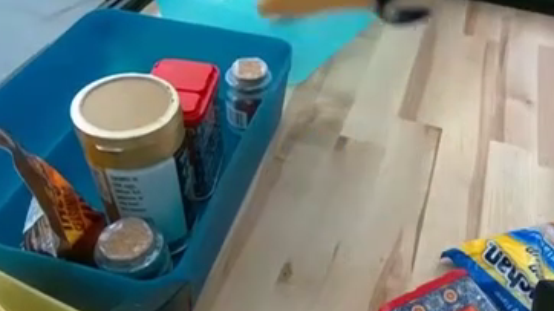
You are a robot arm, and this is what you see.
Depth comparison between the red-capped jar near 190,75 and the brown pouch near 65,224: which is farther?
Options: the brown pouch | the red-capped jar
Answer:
the red-capped jar
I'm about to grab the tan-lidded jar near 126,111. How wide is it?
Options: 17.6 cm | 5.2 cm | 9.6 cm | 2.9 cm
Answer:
5.2 cm
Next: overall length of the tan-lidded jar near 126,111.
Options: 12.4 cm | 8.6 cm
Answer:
8.6 cm
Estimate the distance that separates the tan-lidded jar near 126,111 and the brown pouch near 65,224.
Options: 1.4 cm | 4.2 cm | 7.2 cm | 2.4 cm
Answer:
7.2 cm
